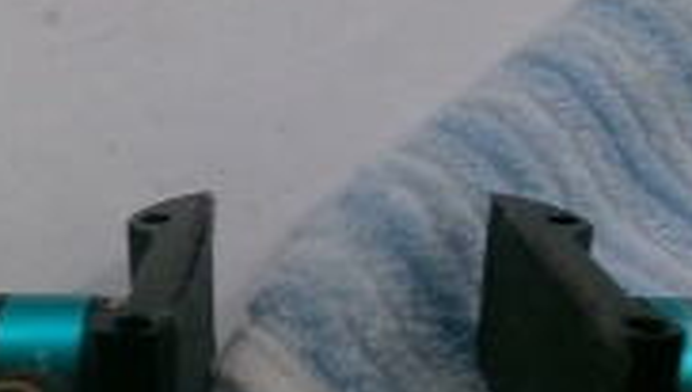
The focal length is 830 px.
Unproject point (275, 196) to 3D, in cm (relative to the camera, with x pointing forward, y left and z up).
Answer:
(12.6, 1.1, 0.0)

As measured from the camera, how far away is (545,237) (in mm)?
87

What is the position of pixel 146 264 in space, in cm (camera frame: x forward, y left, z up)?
(7.8, 1.9, -0.7)

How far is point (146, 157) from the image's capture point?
127 mm

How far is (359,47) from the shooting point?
0.15 metres

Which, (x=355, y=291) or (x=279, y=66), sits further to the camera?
(x=279, y=66)

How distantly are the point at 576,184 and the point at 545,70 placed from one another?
20 millimetres

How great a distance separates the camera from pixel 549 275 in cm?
8.2

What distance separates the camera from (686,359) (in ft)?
0.25

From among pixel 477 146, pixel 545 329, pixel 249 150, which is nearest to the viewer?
pixel 545 329

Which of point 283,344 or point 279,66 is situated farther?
point 279,66

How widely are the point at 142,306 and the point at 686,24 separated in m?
0.11

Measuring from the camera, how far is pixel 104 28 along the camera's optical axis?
0.457 ft

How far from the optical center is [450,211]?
99 millimetres

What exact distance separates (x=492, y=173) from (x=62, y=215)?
0.06 metres

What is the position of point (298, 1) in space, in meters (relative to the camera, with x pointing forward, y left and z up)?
(0.149, 0.009, 0.035)

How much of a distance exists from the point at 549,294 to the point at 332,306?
22 mm

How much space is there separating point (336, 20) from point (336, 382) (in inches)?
3.13

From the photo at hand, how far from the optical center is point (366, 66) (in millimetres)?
144

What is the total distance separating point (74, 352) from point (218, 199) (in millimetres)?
54

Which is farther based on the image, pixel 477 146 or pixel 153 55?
pixel 153 55

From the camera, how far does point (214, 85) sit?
136 mm

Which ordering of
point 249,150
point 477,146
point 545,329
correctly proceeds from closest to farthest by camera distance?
point 545,329
point 477,146
point 249,150
